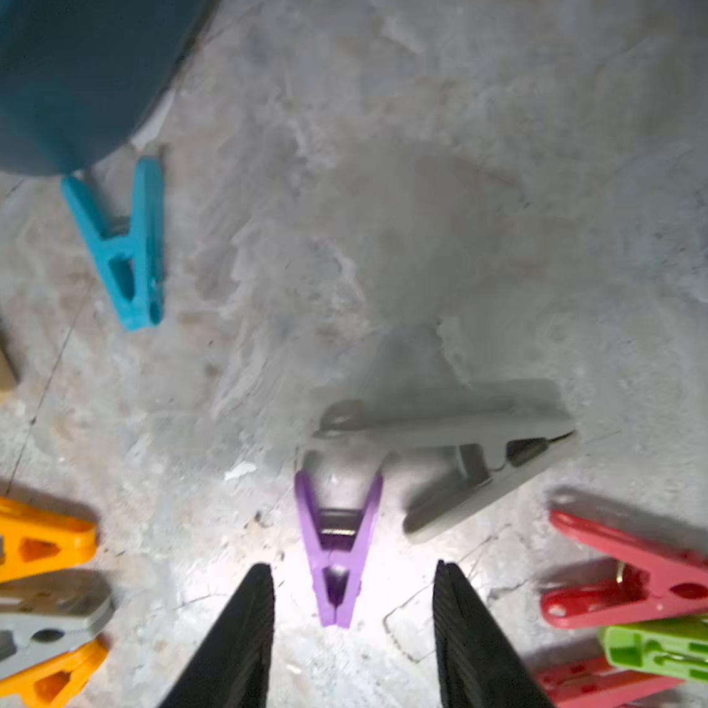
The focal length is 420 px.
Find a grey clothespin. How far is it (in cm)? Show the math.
Location: (53, 621)
Endpoints: (8, 583), (40, 662)
Size in pixels = √((40 - 8)² + (662 - 583)²) = 85 px
Real size ≈ 2.7 cm
Distance from the camera = focal length × real size / size in pixels = 420 × 2.7 / 85 = 13.3 cm
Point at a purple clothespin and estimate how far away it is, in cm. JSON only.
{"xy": [337, 548], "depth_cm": 13.8}
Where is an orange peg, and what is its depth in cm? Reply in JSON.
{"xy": [49, 541], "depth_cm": 13.9}
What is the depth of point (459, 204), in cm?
13.3
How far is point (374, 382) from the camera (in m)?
0.14
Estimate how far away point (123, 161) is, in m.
0.14
